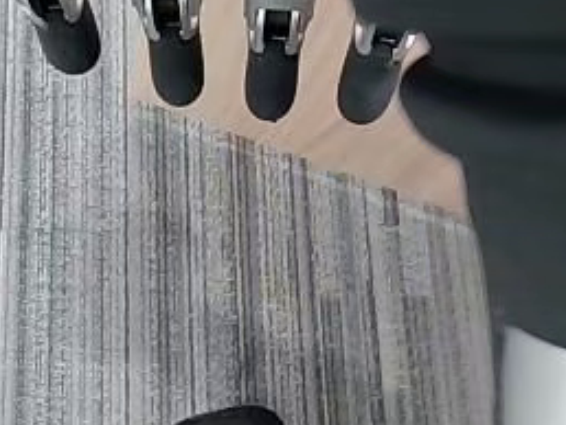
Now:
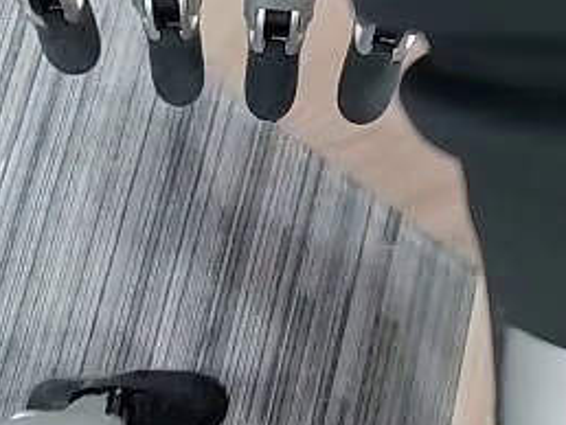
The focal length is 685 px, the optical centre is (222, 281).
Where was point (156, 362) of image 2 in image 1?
[200, 406]
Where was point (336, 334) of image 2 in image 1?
[368, 328]
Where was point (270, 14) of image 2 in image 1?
on the gripper
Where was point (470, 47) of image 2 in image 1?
on the gripper
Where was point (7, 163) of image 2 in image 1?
out of view
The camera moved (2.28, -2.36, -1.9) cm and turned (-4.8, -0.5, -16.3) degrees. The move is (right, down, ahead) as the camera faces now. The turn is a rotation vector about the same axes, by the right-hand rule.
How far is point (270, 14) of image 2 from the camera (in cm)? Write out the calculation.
Same point in image 1: it moves with the camera, so can't triangulate
Depth by eye ≈ 15.1 cm
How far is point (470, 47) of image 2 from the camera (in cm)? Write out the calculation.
Same point in image 1: it moves with the camera, so can't triangulate
Depth by eye ≈ 6.2 cm
